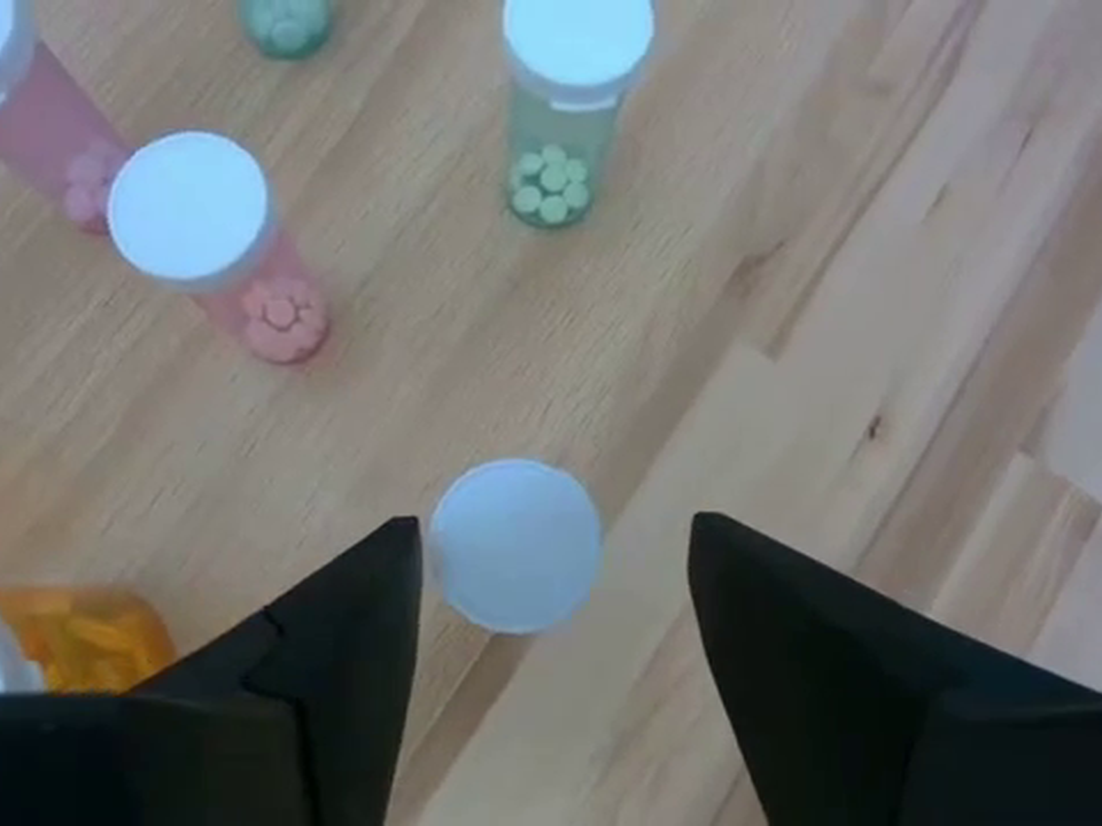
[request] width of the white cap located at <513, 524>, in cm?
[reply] It's about 2.5 centimeters across.
